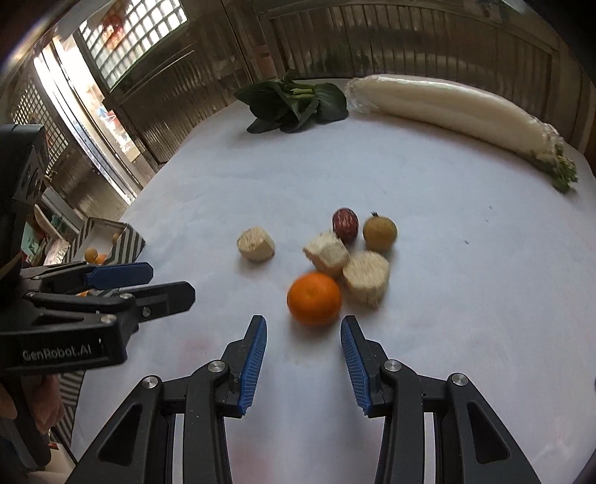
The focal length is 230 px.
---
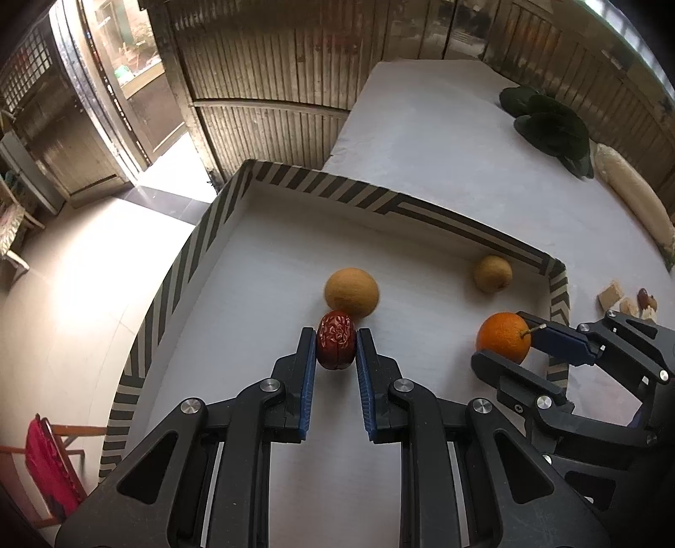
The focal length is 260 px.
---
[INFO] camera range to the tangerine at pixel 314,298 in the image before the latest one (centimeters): 12.4
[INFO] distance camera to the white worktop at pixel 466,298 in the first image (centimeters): 12.1
